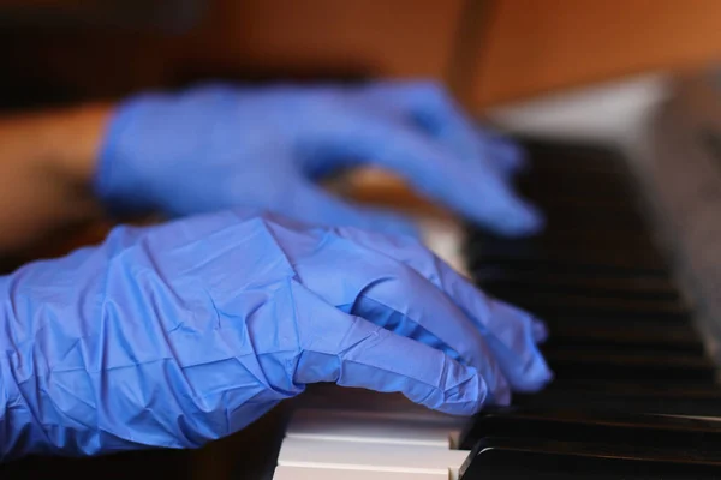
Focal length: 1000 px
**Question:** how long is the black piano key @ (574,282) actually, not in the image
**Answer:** Around 7.8 cm.

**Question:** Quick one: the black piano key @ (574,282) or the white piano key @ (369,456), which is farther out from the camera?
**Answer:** The black piano key.

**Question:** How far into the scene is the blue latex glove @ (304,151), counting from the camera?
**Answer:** Around 42.4 cm.

